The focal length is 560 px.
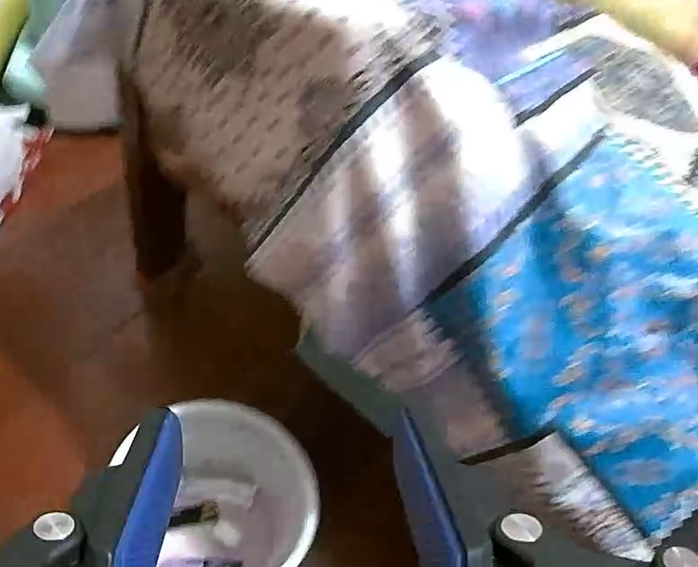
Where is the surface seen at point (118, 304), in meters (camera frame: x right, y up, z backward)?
(-0.320, -0.029, -0.730)

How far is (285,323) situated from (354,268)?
16.96 inches

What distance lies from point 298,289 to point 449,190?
12.7 centimetres

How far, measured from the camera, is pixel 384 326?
0.375m

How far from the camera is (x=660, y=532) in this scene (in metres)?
0.332

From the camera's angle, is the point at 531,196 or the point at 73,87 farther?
the point at 73,87

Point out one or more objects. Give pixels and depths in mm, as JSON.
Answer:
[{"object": "floor", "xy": [34, 368], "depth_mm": 646}, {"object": "white bin", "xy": [234, 504], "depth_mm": 590}, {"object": "bed", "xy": [579, 241], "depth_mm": 332}]

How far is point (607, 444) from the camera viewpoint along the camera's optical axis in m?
0.335

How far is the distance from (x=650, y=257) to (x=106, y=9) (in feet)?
1.508

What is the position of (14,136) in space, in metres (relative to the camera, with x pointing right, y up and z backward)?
(-0.489, 0.221, -0.698)

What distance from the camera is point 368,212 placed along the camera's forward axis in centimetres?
34.5

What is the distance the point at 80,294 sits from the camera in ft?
2.368

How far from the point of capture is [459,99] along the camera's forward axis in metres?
0.323

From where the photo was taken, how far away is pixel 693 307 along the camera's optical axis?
13.12 inches

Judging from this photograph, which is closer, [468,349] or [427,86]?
[427,86]

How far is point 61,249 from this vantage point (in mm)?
751

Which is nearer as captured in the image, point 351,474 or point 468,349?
point 468,349

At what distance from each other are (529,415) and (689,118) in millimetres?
344
